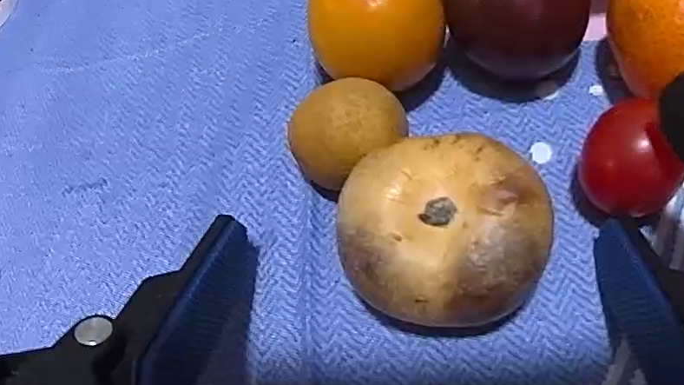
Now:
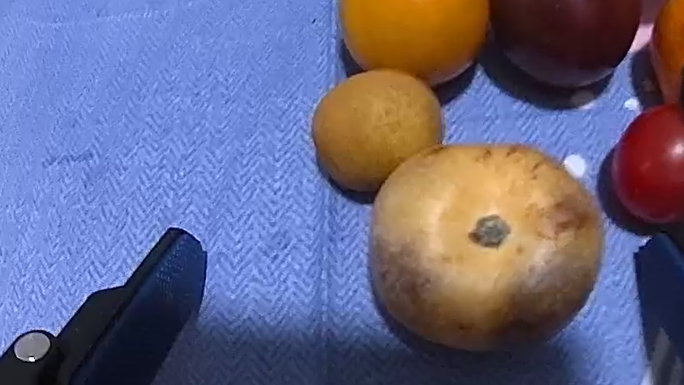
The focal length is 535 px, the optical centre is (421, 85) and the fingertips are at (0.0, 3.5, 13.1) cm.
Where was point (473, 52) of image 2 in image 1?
[431, 55]
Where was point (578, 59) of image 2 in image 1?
[531, 52]
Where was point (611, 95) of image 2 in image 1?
[575, 83]
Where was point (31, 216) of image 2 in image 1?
[53, 239]
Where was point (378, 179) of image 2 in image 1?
[344, 175]
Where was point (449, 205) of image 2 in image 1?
[398, 190]
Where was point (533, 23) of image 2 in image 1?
[483, 22]
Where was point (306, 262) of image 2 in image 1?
[292, 258]
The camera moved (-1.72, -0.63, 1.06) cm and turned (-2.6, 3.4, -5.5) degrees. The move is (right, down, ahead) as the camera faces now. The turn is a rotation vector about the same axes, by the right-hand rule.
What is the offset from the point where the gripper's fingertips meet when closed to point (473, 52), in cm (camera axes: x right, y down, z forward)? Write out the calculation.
Match in image 1: (431, 55)
Lens distortion: small
With the camera's turn undone = (431, 55) rotated by (2.6, -3.4, 5.5) degrees = (403, 30)
Shift in x = 403 - 473 = -70 px
Pixels from centre = 403 - 421 = -18 px
Depth = (focal length × move right - pixels from centre × move ahead) / shift = (535 × (-1.72) - (-18) × 1.06) / (-70) = (-920.2 - (-19.08)) / (-70) = -901.12 / (-70) = 12.9 cm
Right of the camera = (x - centre x) × depth / focal length = (473 - 421) × 12.9 / 535 = 1.3 cm
Down from the camera = (y - centre y) × depth / focal length = (52 - 85) × 12.9 / 535 = -0.8 cm
Offset = (right, down, depth) - fingertips = (1.3, -0.8, 12.9) - (0.0, 3.5, 13.1) = (1.3, -4.3, -0.2) cm
Between the fingers? no
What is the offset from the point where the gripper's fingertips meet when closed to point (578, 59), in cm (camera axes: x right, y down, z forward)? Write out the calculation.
Match in image 1: (531, 52)
Lens distortion: small
With the camera's turn undone = (531, 52) rotated by (2.6, -3.4, 5.5) degrees = (502, 37)
Shift in x = 502 - 578 = -76 px
Pixels from centre = 502 - 421 = 81 px
Depth = (focal length × move right - pixels from centre × move ahead) / shift = (535 × (-1.72) - 81 × 1.06) / (-76) = (-920.2 - 85.86) / (-76) = -1006.06 / (-76) = 13.2 cm
Right of the camera = (x - centre x) × depth / focal length = (578 - 421) × 13.2 / 535 = 3.9 cm
Down from the camera = (y - centre y) × depth / focal length = (59 - 85) × 13.2 / 535 = -0.6 cm
Offset = (right, down, depth) - fingertips = (3.9, -0.6, 13.2) - (0.0, 3.5, 13.1) = (3.9, -4.1, 0.1) cm
Between the fingers? no
